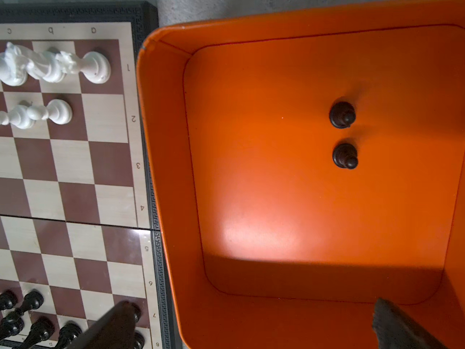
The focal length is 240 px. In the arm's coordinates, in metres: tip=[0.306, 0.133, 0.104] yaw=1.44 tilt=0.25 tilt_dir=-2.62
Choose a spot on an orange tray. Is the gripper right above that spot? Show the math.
Orange tray: pixel (294, 237)
Spot straight below the gripper: (269, 211)
Offset right in the image: about 0.021 m
Offset up in the image: about -0.018 m
Image right, in the arm's axes = (cos(yaw), sin(yaw)) = (cos(1.44), sin(1.44)) = (0.130, 0.991)
Image up, in the arm's axes = (-sin(yaw), cos(yaw)) = (-0.991, 0.130)
Move = offset right * image right + offset up * image up = 0.021 * (0.130, 0.991) + (-0.018) * (-0.991, 0.130) = (0.021, 0.018) m
Goal = tip + move = (0.306, 0.133) + (0.021, 0.018) = (0.327, 0.151) m
Distance to move = sqrt(0.021^2 + 0.018^2) = 0.028 m
Lined up (within 0.02 m)? 0.028 >= 0.02, so no
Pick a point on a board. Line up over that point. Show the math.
Board: pixel (24, 210)
Spot straight below the gripper: (269, 211)
Offset right in the image: about -0.200 m
Offset up in the image: about -0.005 m
Image right, in the arm's axes = (cos(yaw), sin(yaw)) = (cos(1.44), sin(1.44)) = (0.130, 0.991)
Image up, in the arm's axes = (-sin(yaw), cos(yaw)) = (-0.991, 0.130)
Move = offset right * image right + offset up * image up = -0.200 * (0.130, 0.991) + (-0.005) * (-0.991, 0.130) = (-0.021, -0.199) m
Goal = tip + move = (0.306, 0.133) + (-0.021, -0.199) = (0.285, -0.066) m
Distance to move = sqrt((-0.021)^2 + (-0.199)^2) = 0.200 m
Lined up already (within 0.02 m)? 0.200 >= 0.02, so no
